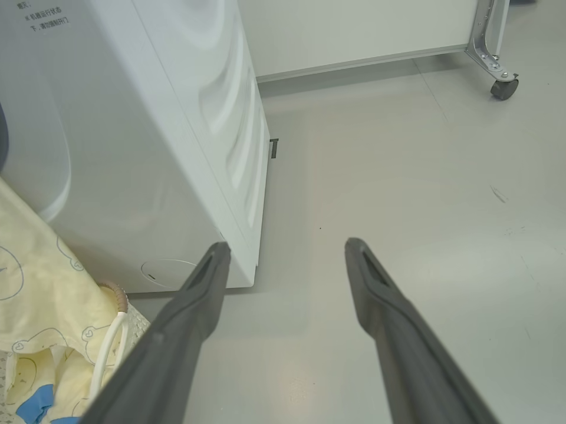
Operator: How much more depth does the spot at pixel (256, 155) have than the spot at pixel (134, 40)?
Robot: about 14.1 in
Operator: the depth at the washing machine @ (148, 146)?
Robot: about 10.0 in
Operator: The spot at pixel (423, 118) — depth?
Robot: about 28.2 in
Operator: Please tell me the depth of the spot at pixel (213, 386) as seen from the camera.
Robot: about 16.4 in
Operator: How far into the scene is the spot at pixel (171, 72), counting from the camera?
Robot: about 10.3 in
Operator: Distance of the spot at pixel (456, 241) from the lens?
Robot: about 19.4 in
